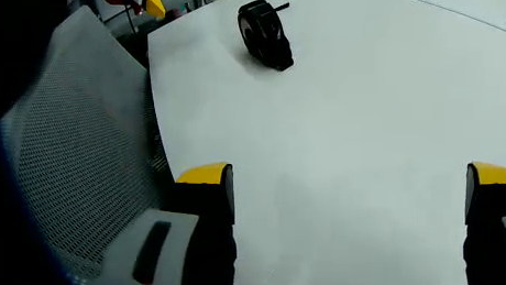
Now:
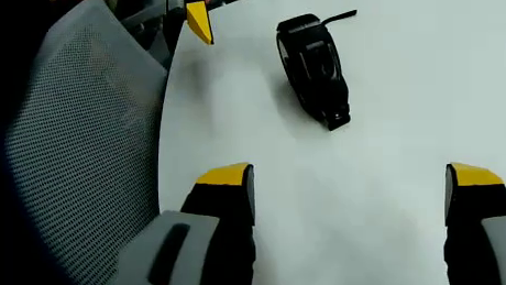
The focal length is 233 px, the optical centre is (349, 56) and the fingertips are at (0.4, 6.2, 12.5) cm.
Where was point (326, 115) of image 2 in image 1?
[278, 59]
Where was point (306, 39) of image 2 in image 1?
[260, 11]
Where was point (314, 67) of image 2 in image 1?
[267, 28]
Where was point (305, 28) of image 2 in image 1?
[259, 5]
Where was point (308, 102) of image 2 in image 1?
[265, 56]
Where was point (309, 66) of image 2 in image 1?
[264, 27]
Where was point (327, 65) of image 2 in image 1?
[275, 25]
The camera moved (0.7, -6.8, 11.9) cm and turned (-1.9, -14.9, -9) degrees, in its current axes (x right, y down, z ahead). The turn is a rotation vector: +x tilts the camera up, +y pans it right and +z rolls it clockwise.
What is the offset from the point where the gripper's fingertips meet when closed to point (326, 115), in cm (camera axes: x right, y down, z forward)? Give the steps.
Same point in image 1: (278, 59)
Lens distortion: small
Without the rotation = (278, 59) rotated by (1.9, 14.9, 9) degrees = (341, 45)
Disparity in y = 45 − 115 = -70 px
Pixels from centre = 45 − 56 = -11 px
Depth = (focal length × move down − pixels from centre × move ahead) / disparity = (233 × (-6.8) − (-11) × 11.9) / (-70) = (-1584.4 − (-130.9)) / (-70) = -1453.5 / (-70) = 20.8 cm
Right of the camera = (x − centre x) × depth / focal length = (326 − 349) × 20.8 / 233 = -2.1 cm
Down from the camera = (y − centre y) × depth / focal length = (115 − 56) × 20.8 / 233 = 5.3 cm
From the fingertips = (right, down, depth) − fingertips = (-2.1, 5.3, 20.8) − (0.4, 6.2, 12.5) = (-2.5, -0.9, 8.3) cm
Between the fingers? no
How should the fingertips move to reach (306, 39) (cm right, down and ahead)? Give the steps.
Same point in image 1: (260, 11)
Lens distortion: too large to triangulate
Estimated depth ≈ 19.3 cm
Right of the camera ≈ -3.7 cm
Down from the camera ≈ -1.5 cm
From the fingertips = (right, down, depth) − fingertips = (-3.7, -1.5, 19.3) − (0.4, 6.2, 12.5) = (-4.1, -7.7, 6.8) cm
Between the fingers? no
